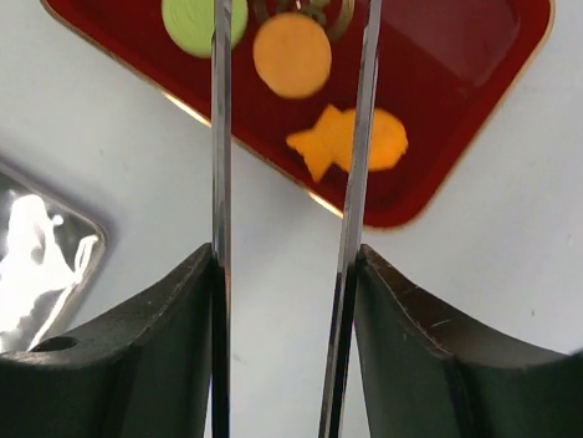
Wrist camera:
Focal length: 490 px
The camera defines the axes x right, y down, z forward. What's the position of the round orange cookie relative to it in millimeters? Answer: [2, -74, 257]
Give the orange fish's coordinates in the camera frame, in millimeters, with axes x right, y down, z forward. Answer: [19, -28, 260]
